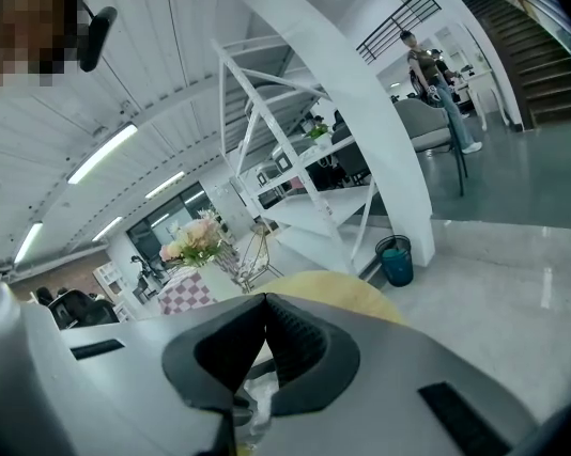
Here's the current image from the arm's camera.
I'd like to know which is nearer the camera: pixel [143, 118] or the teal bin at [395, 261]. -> the teal bin at [395, 261]
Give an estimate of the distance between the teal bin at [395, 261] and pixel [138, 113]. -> 3.24 m
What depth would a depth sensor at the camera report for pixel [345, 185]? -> 2.04 m
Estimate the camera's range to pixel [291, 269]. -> 2.09 m
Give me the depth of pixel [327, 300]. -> 0.40 m
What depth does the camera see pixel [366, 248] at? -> 1.29 m
